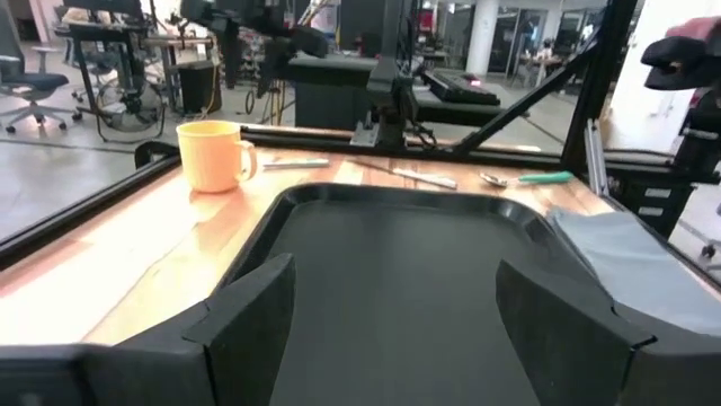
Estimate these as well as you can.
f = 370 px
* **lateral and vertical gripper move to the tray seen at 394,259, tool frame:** 2 centimetres to the right, 14 centimetres down
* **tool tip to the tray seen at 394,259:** 29 centimetres
